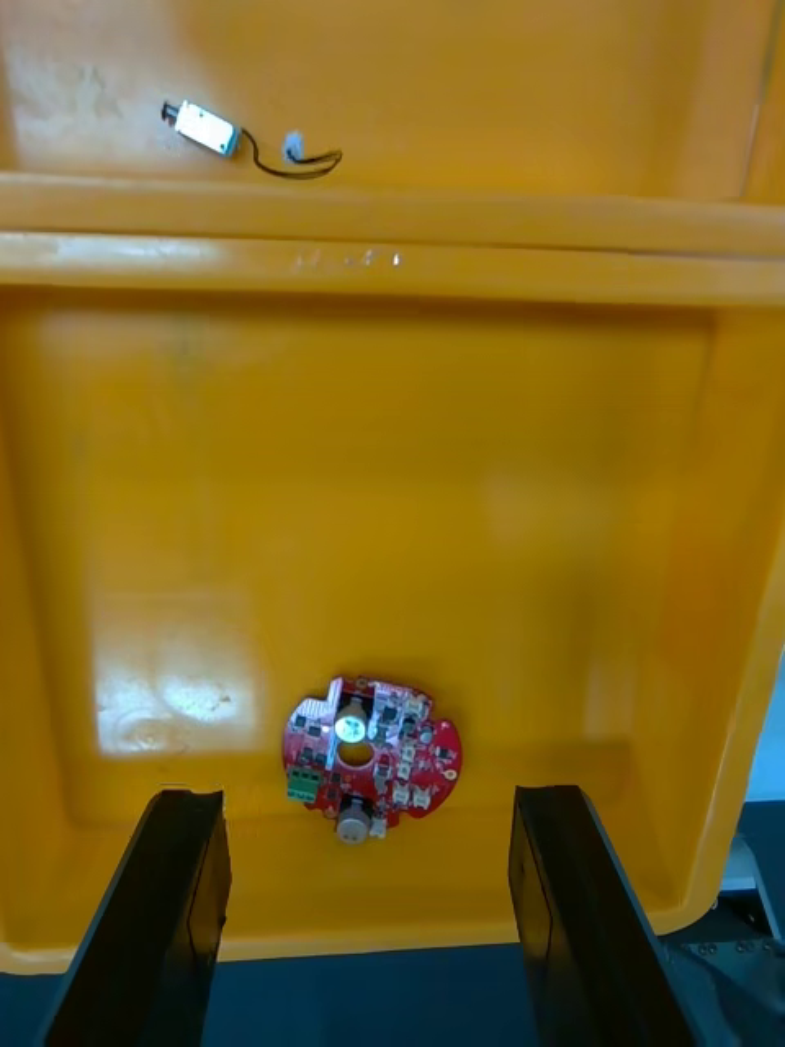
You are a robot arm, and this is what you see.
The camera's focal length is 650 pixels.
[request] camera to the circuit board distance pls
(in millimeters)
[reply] Around 327mm.
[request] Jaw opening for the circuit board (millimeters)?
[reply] roughly 83mm
